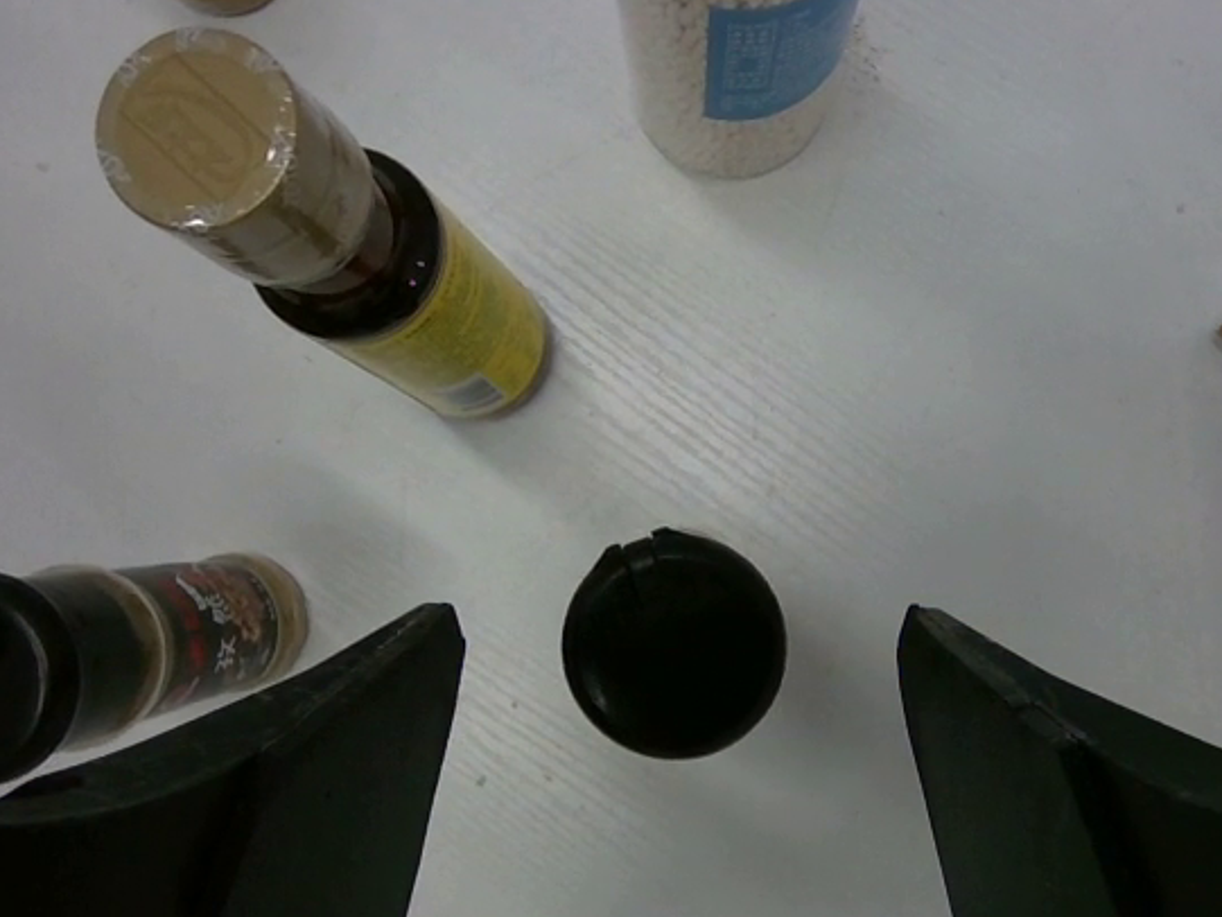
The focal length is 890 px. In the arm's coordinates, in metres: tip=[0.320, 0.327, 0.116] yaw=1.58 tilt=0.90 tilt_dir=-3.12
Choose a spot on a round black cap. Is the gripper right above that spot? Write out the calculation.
Round black cap: pixel (674, 638)
Going straight down, the gripper lands at: (676, 619)
Error right in the image ~ -0.001 m
Error up in the image ~ -0.004 m
Image right, in the arm's axes = (cos(yaw), sin(yaw)) = (cos(1.58), sin(1.58)) = (-0.009, 1.000)
Image up, in the arm's axes = (-sin(yaw), cos(yaw)) = (-1.000, -0.009)
Move = error right * image right + error up * image up = -0.001 * (-0.009, 1.000) + (-0.004) * (-1.000, -0.009) = (0.004, -0.001) m
Target = tip + move = (0.320, 0.327) + (0.004, -0.001) = (0.324, 0.326) m
Distance to move = sqrt(0.004**2 + (-0.001)**2) = 0.004 m
Lined up (within 0.02 m)? 0.004 < 0.02, so yes
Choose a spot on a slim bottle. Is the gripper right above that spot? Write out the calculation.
Slim bottle: pixel (217, 147)
Going straight down, the gripper lands at: (676, 619)
Error right in the image ~ -0.058 m
Error up in the image ~ 0.066 m
Image right, in the arm's axes = (cos(yaw), sin(yaw)) = (cos(1.58), sin(1.58)) = (-0.009, 1.000)
Image up, in the arm's axes = (-sin(yaw), cos(yaw)) = (-1.000, -0.009)
Move = error right * image right + error up * image up = -0.058 * (-0.009, 1.000) + 0.066 * (-1.000, -0.009) = (-0.065, -0.059) m
Target = tip + move = (0.320, 0.327) + (-0.065, -0.059) = (0.255, 0.268) m
Distance to move = sqrt((-0.065)**2 + (-0.059)**2) = 0.088 m
Lined up (within 0.02 m)? 0.088 >= 0.02, so no
